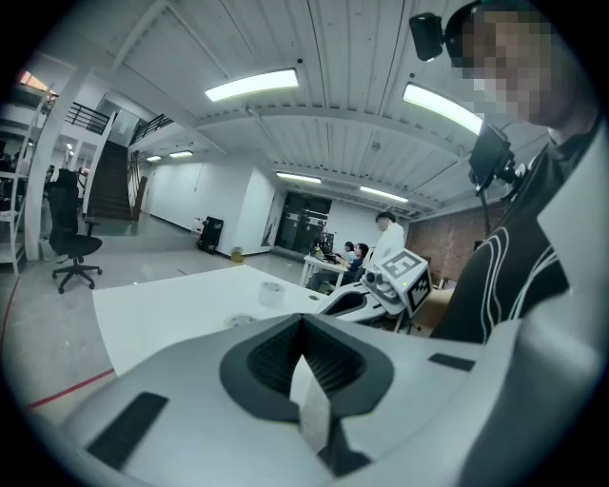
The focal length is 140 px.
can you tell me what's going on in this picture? a fisheye view from a gripper shows a white tabletop in front, someone close by on the right with a blurred face, and a few people around a desk farther back.
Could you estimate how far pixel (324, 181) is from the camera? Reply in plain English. The range from the camera to pixel (324, 181) is 380 cm.
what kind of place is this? it looks like a big open workspace with white walls, a metal ceiling and long ceiling lights.
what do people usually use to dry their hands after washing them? a towel
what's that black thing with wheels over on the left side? it's a black office chair.
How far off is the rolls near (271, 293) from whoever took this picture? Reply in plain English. The distance from the camera to the rolls near (271, 293) is 50 cm.
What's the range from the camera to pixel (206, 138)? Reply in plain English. Pixel (206, 138) sits 232 cm from the camera.
